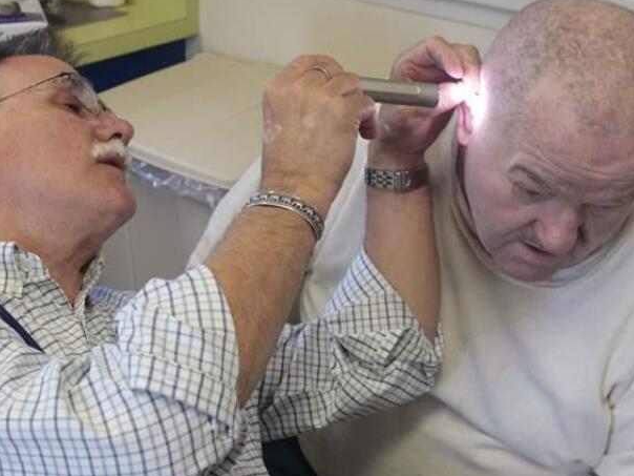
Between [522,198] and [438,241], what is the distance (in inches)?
10.9

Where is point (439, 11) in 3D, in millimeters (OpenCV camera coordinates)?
(243, -451, 1831)

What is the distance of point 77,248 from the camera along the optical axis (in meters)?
1.22

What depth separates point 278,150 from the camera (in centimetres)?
108

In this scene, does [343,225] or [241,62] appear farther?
[241,62]

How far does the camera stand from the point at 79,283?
1.27m

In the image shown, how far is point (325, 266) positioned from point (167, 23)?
3.44 feet

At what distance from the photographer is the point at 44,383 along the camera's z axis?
2.87 ft

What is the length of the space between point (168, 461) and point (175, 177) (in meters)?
1.01

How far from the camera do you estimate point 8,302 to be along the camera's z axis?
110 cm

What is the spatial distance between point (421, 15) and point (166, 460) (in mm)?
1265

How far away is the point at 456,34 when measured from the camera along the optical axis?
1819 millimetres

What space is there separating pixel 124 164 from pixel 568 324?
2.14 feet

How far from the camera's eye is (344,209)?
1441mm

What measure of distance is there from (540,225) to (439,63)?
10.8 inches

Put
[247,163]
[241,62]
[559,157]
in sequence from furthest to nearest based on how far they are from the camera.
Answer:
[241,62] > [247,163] > [559,157]

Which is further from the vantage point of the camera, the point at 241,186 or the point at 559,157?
the point at 241,186

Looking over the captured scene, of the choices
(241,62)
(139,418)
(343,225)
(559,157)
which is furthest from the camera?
(241,62)

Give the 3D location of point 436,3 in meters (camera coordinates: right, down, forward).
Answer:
(0.24, -0.46, 1.83)

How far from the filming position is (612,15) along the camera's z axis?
1.02 metres

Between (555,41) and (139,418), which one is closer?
(139,418)

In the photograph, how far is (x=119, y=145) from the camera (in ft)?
4.23

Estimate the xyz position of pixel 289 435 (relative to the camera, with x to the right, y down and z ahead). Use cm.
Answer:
(-4, 30, 136)
